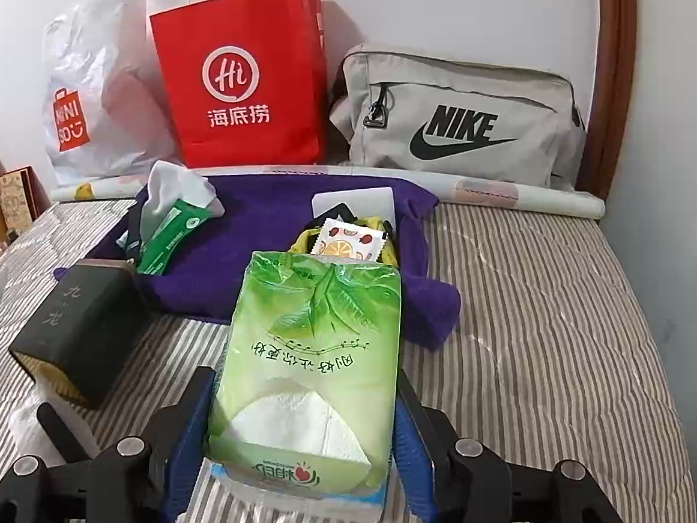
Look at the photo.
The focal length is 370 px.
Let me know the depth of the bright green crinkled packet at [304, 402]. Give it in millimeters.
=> 98
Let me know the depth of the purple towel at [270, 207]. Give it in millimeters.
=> 451
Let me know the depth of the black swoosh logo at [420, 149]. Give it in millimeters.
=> 433
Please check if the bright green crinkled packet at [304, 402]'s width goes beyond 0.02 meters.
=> Yes
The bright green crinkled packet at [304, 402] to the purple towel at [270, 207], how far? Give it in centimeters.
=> 37.7
